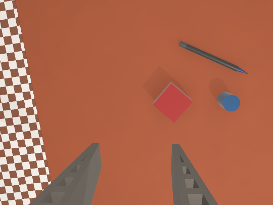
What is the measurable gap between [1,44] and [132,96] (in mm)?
1017

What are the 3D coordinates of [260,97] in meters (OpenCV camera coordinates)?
(0.249, -0.011, 0.442)

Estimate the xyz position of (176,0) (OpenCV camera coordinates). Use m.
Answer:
(0.078, -0.199, 0.436)

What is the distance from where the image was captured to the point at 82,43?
0.475 m

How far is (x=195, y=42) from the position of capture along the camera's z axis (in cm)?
44.3

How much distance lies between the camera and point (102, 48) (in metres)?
0.471

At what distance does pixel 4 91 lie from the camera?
123.1 centimetres

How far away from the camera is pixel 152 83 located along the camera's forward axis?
1.534ft

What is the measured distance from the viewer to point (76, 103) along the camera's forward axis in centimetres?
49.6

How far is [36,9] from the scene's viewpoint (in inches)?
18.76

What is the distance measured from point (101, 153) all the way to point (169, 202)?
7.06 inches

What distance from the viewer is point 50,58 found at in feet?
1.602

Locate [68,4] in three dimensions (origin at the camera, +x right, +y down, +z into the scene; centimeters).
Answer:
(-13.7, -19.6, 46.6)

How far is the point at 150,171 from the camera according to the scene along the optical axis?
19.56 inches
